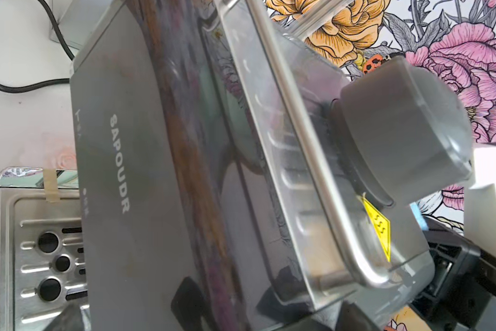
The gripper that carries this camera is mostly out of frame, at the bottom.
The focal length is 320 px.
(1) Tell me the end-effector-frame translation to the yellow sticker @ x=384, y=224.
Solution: Right: 0.095 m, down: 0.029 m and forward: 0.076 m.
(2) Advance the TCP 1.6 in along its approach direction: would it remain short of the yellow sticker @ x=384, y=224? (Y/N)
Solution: Y.
